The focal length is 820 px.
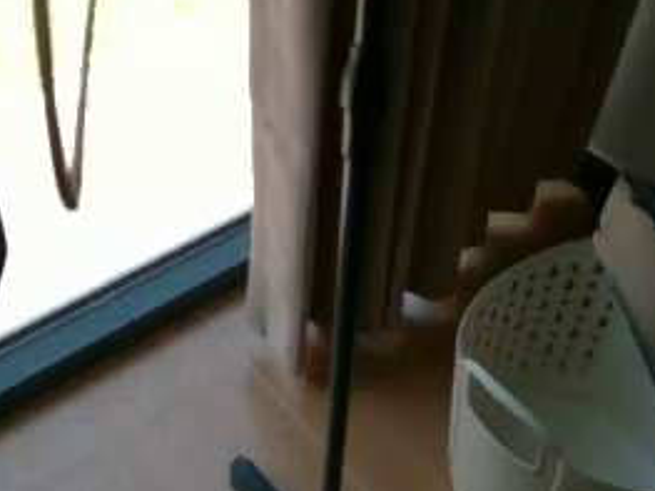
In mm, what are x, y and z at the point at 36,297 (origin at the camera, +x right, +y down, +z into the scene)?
(-489, 87, 1317)

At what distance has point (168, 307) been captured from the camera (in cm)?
138.8

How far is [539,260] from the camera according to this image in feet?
3.907

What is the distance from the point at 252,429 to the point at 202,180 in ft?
1.442

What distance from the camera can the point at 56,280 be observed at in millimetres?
1326

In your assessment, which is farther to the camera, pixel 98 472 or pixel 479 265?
pixel 479 265

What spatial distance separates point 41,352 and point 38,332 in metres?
0.043

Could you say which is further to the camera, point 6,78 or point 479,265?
point 479,265

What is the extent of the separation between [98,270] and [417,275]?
0.548 metres

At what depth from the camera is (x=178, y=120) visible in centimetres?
130.7

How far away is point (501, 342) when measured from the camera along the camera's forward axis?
1.251 m

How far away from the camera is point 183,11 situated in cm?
119.7

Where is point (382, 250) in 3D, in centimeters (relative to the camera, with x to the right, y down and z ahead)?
(8.0, 0.7, 127.4)

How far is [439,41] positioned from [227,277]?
0.594 meters

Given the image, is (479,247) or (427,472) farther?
(479,247)

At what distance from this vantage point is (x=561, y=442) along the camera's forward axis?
1.325 meters

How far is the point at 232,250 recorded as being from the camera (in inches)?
57.69

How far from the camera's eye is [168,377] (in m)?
1.346

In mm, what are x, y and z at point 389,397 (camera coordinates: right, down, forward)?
(98, 251, 1362)

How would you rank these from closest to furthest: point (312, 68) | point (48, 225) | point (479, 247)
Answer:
1. point (312, 68)
2. point (48, 225)
3. point (479, 247)

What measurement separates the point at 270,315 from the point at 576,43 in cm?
68.6

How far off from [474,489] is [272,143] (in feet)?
1.773

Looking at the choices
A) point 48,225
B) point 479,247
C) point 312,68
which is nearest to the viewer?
point 312,68
